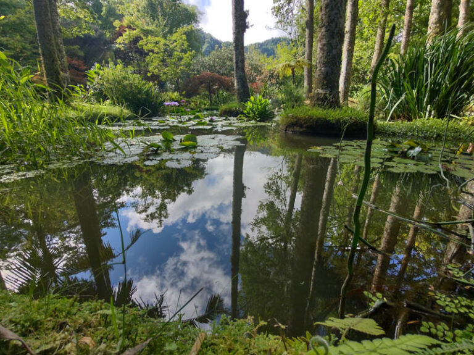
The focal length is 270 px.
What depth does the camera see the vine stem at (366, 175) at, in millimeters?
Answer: 822 millimeters
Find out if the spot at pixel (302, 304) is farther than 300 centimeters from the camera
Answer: no
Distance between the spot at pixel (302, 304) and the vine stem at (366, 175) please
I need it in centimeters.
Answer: 67.0 centimeters
